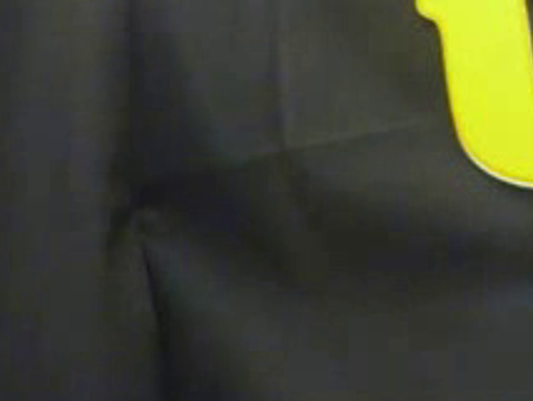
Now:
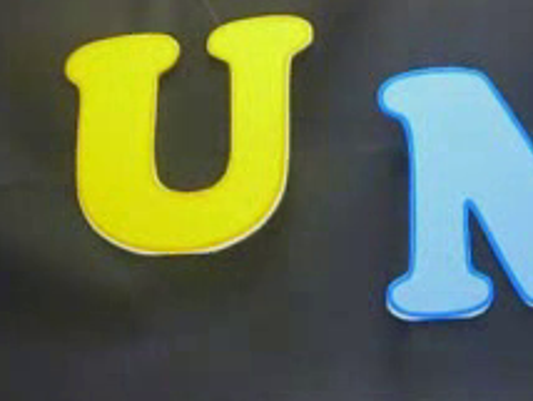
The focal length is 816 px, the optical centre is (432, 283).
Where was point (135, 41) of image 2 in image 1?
out of view
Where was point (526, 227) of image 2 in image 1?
out of view
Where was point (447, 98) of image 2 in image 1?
out of view
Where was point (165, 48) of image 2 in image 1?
out of view
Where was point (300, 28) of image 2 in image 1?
out of view
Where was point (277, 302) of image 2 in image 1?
out of view
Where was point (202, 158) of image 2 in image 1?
out of view
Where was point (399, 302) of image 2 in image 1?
out of view
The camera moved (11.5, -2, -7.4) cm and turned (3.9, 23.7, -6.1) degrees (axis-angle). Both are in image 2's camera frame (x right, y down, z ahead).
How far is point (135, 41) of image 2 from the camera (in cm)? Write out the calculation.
In image 1: out of view, so can't triangulate
Depth by eye ≈ 90.7 cm
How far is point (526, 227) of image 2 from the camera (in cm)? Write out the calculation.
In image 1: out of view, so can't triangulate
Depth by eye ≈ 84.3 cm
